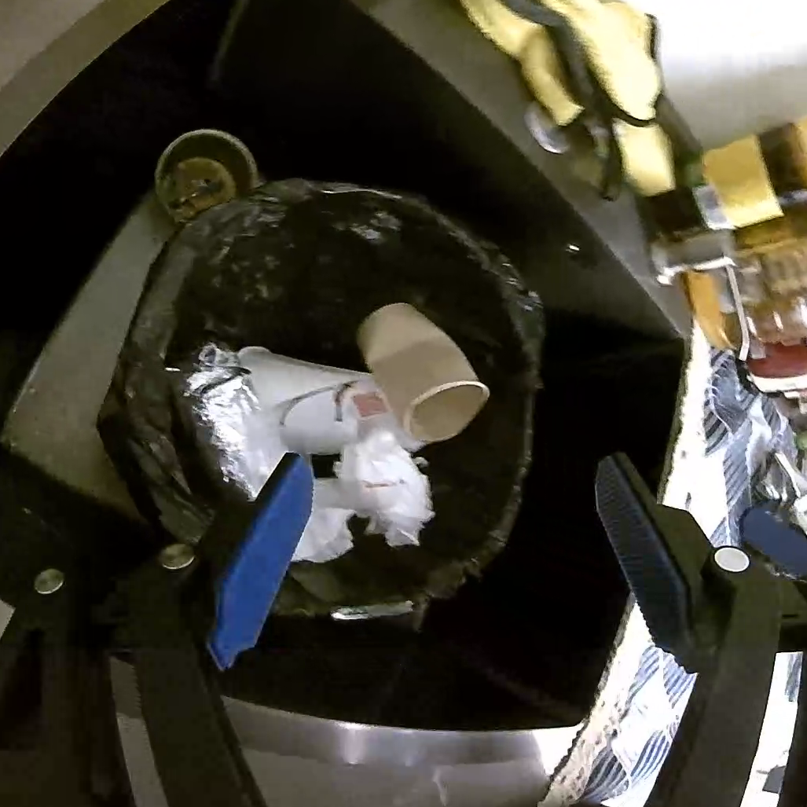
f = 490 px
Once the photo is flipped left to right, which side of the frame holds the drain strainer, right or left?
right
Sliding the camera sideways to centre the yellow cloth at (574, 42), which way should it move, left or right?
right
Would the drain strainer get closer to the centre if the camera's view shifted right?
no
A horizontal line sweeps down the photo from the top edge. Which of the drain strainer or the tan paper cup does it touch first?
the drain strainer
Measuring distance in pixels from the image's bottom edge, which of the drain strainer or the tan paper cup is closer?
the tan paper cup
